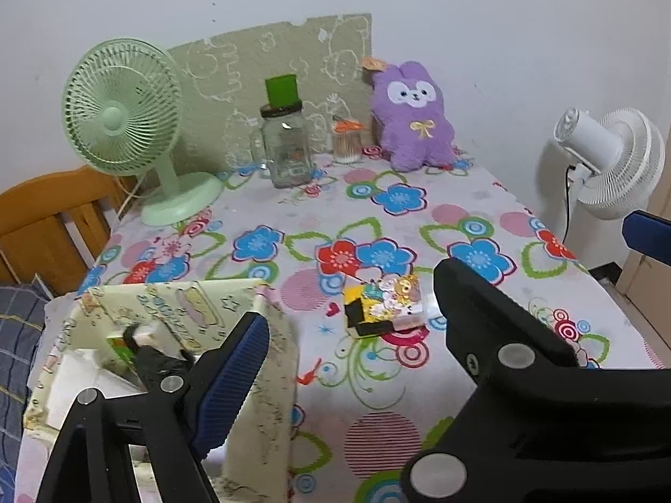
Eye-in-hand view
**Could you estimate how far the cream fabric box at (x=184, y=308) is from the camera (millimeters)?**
227 millimeters

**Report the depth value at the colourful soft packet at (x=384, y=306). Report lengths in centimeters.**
29.0 centimeters

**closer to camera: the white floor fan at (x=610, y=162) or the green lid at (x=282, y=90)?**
the green lid

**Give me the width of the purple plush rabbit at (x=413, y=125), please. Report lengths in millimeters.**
114 millimeters

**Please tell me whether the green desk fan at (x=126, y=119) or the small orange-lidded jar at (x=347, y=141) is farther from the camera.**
the small orange-lidded jar

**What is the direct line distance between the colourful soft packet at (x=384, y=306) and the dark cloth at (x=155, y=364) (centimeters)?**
20.3 centimeters

